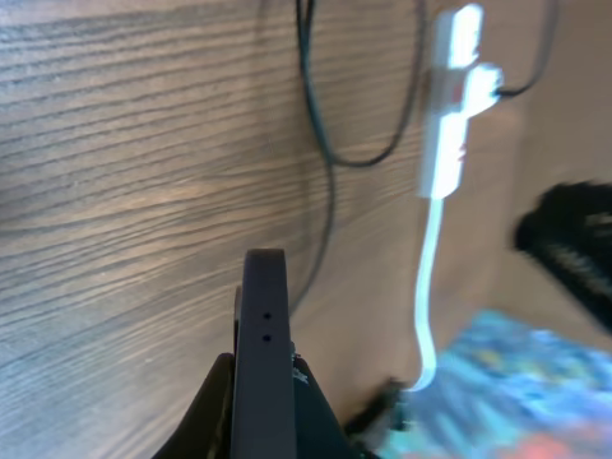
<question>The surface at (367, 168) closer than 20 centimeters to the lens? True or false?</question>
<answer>false</answer>
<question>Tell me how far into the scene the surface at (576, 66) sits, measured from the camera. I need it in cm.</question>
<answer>71.8 centimeters</answer>
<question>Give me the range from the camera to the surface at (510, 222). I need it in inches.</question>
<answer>33.8 inches</answer>
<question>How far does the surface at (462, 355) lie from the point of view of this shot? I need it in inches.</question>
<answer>40.1 inches</answer>
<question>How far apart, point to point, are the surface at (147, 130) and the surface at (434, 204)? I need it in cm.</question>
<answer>41.6 centimeters</answer>
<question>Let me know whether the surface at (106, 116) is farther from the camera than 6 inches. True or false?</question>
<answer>true</answer>
